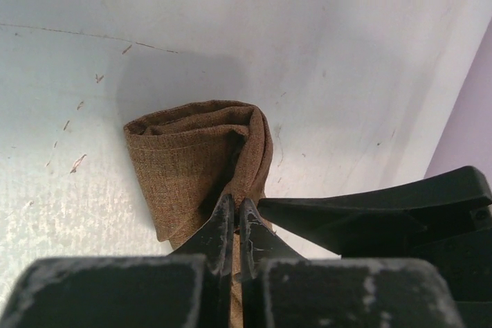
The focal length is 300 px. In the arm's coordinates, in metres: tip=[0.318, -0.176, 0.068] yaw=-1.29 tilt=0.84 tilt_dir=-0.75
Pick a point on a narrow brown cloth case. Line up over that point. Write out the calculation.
Narrow brown cloth case: pixel (201, 145)
Going straight down, the gripper lands at: (204, 181)
Offset right in the image ≈ -0.001 m
Offset up in the image ≈ 0.022 m
Image right, in the arm's axes = (cos(yaw), sin(yaw)) = (cos(-1.29), sin(-1.29)) = (0.277, -0.961)
Image up, in the arm's axes = (-sin(yaw), cos(yaw)) = (0.961, 0.277)
Move = offset right · image right + offset up · image up = -0.001 · (0.277, -0.961) + 0.022 · (0.961, 0.277) = (0.021, 0.007) m
New position = tip + move = (0.318, -0.176) + (0.021, 0.007) = (0.339, -0.169) m
Distance to move = √(0.021² + 0.007²) = 0.022 m
Already lined up (within 0.02 m)? 0.022 ≥ 0.02, so no
